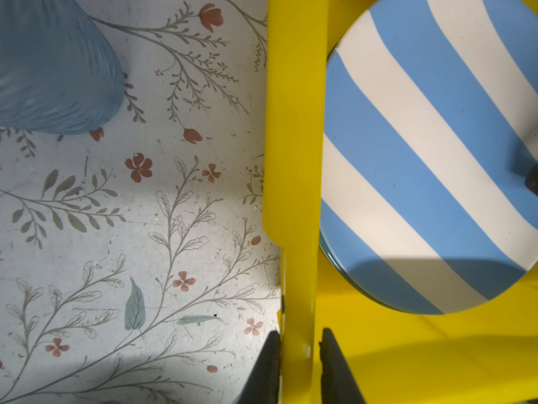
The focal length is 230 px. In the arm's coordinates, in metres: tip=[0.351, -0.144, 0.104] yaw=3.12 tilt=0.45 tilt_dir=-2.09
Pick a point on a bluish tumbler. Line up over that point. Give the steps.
Bluish tumbler: pixel (37, 65)
Where the gripper would land: (297, 344)
Offset right in the image ~ -0.094 m
Offset up in the image ~ 0.102 m
Image right, in the arm's axes = (cos(yaw), sin(yaw)) = (cos(3.12), sin(3.12)) = (-1.000, 0.022)
Image up, in the arm's axes = (-sin(yaw), cos(yaw)) = (-0.022, -1.000)
Move = offset right * image right + offset up * image up = -0.094 * (-1.000, 0.022) + 0.102 * (-0.022, -1.000) = (0.092, -0.104) m
Target = tip + move = (0.351, -0.144) + (0.092, -0.104) = (0.443, -0.248) m
Length of the move = sqrt(0.092**2 + (-0.104)**2) = 0.139 m
Already lined up (within 0.02 m)? 0.139 >= 0.02, so no
